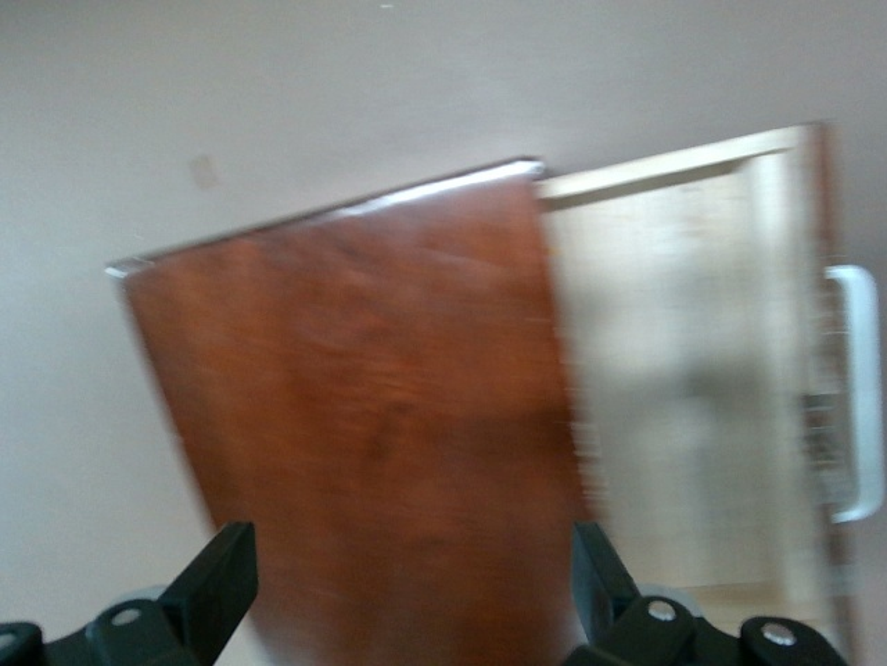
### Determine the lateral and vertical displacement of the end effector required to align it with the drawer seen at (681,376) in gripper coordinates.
right 6.5 in, then up 0.8 in

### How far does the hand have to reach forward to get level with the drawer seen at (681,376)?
7.7 in

